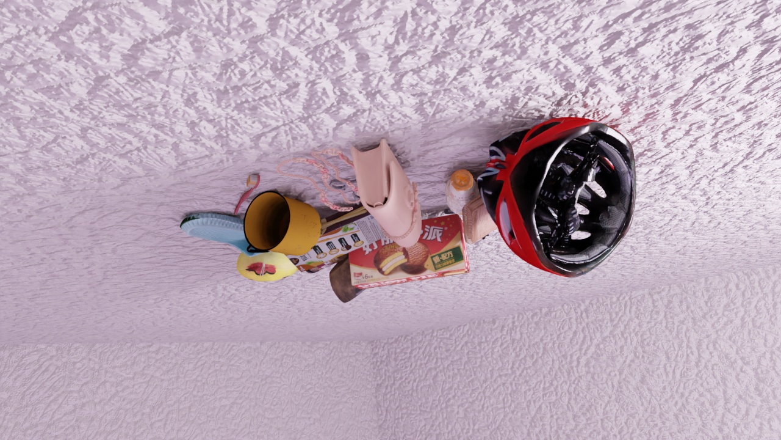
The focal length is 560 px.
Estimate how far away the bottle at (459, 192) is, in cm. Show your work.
Edge pixels: (472, 174), (447, 205)
Real span ≈ 6.6 cm
Span in pixels = √((472 - 447)² + (205 - 174)²) = 40 px
Distance = focal length × real span / span in pixels = 560 × 6.6 / 40 = 92.4 cm
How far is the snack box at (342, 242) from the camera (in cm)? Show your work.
Edge pixels: (288, 259), (375, 221)
Real span ≈ 17.9 cm
Span in pixels = √((375 - 288)² + (259 - 221)²) = 95 px
Distance = focal length × real span / span in pixels = 560 × 17.9 / 95 = 105.5 cm
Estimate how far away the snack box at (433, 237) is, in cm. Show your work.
Edge pixels: (349, 262), (465, 242)
Real span ≈ 23.8 cm
Span in pixels = √((465 - 349)² + (262 - 242)²) = 118 px
Distance = focal length × real span / span in pixels = 560 × 23.8 / 118 = 112.9 cm
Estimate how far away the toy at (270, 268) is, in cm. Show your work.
Edge pixels: (236, 269), (296, 266)
Real span ≈ 13.1 cm
Span in pixels = √((296 - 236)² + (269 - 266)²) = 60 px
Distance = focal length × real span / span in pixels = 560 × 13.1 / 60 = 122.3 cm
